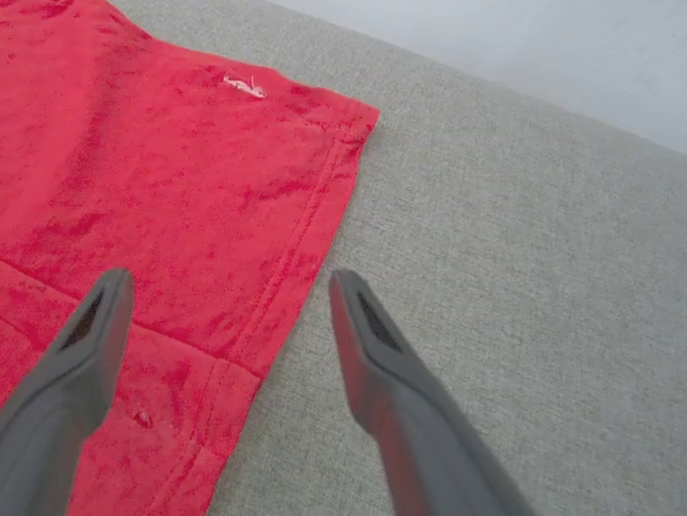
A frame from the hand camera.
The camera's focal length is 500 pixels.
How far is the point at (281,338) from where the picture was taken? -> approximately 201 millimeters
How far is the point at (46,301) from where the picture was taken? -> approximately 176 millimeters
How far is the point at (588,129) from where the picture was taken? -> approximately 362 millimeters
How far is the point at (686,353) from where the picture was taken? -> approximately 269 millimeters
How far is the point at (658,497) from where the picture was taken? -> approximately 225 millimeters
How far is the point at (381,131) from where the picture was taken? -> approximately 289 millimeters
